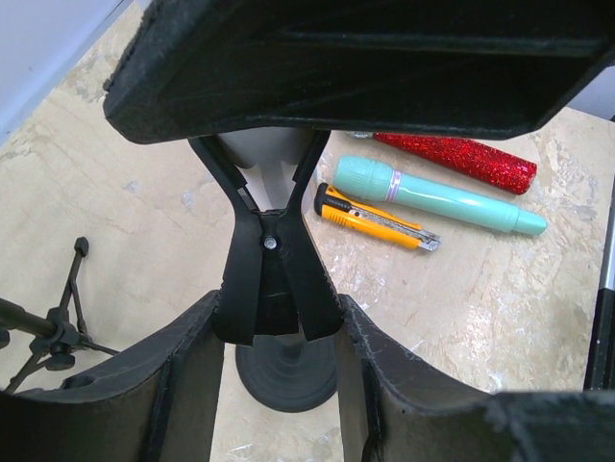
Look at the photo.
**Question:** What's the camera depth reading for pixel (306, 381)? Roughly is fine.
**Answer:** Looks like 38cm.

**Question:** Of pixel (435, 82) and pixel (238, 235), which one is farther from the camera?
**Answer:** Pixel (238, 235) is farther.

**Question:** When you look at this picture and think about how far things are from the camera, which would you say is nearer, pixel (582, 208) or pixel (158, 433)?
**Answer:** Pixel (158, 433), it seems.

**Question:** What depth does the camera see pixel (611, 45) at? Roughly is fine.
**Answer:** Close to 6cm.

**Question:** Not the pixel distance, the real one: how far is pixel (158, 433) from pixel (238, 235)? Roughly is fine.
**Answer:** Roughly 6cm in a straight line.

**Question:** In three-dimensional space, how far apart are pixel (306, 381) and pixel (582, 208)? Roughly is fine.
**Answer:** Just about 38cm.

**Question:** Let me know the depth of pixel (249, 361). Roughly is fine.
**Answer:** 39cm from the camera.

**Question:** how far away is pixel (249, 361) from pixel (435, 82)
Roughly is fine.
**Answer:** 36cm

